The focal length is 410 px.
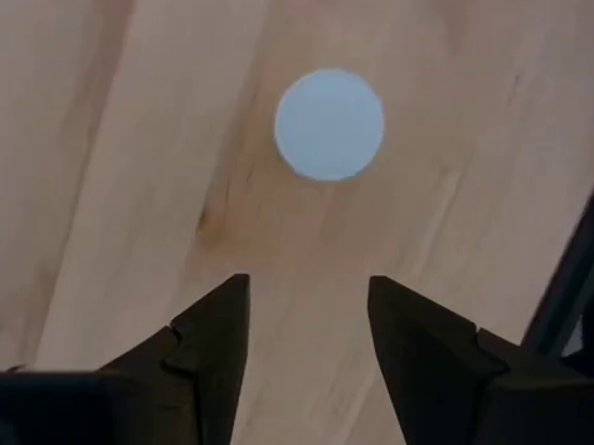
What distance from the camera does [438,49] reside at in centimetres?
16.1

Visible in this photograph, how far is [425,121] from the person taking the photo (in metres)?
0.165

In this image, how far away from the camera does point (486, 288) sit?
0.599 ft

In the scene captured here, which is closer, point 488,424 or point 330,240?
point 488,424

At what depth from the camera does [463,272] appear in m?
0.180

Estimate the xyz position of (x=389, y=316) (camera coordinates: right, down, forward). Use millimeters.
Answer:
(20, 20, 89)

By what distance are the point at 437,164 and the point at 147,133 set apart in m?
0.116

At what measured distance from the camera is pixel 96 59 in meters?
0.145

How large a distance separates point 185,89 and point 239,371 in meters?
0.106

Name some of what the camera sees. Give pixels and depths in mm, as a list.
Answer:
- small medicine bottle (330, 123): 98 mm

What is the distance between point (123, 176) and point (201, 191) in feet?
0.099

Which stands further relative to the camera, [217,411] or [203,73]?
[203,73]

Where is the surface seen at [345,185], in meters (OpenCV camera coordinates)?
(0.019, -0.015, 0.166)

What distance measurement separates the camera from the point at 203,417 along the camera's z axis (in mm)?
63

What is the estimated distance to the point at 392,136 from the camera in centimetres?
16.5

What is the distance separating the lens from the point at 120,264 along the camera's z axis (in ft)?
0.525

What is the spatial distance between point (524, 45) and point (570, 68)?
0.022 m
